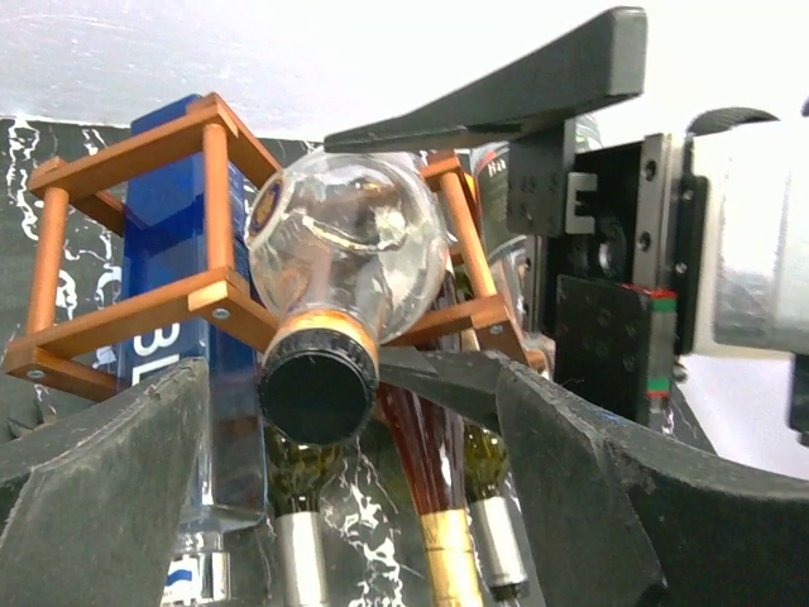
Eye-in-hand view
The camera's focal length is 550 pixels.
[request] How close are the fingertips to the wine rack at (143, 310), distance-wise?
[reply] 13.9 cm
